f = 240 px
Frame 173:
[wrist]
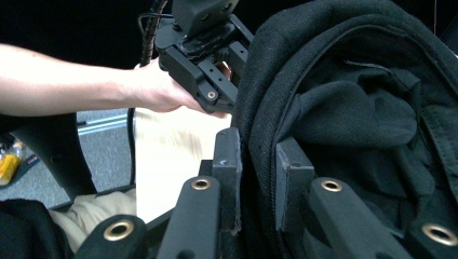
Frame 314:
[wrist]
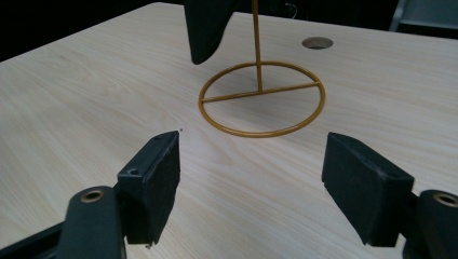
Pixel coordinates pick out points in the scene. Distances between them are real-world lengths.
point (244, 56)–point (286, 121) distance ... 168 millimetres
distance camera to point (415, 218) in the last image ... 63 millimetres
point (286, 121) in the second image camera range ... 263 millimetres
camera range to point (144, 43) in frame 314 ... 479 millimetres
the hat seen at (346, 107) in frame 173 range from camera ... 93 millimetres
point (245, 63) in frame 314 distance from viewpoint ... 361 millimetres
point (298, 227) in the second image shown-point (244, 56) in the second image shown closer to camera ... point (298, 227) in the second image shown
